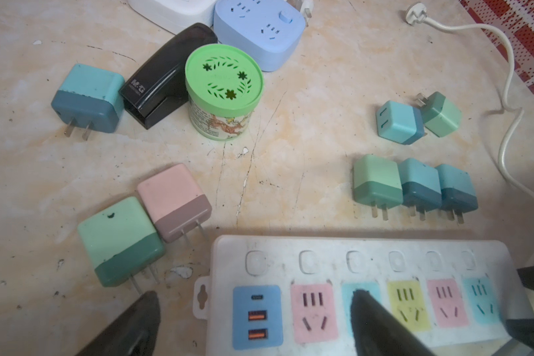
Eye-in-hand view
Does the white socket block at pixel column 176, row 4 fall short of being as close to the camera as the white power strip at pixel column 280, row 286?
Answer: Yes
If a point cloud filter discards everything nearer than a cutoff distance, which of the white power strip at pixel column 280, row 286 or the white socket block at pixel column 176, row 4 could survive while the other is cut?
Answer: The white socket block
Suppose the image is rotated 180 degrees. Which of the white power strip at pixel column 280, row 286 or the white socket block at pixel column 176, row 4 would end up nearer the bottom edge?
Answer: The white socket block
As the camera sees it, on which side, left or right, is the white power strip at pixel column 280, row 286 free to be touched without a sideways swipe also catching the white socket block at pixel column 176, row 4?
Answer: Right
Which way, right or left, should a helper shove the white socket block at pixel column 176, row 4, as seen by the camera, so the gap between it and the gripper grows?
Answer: Left
